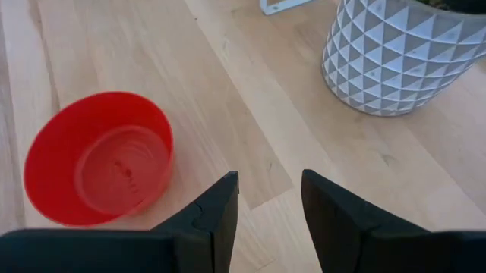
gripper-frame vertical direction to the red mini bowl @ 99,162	Down
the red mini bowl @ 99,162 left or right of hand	Left
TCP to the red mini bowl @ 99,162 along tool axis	12cm
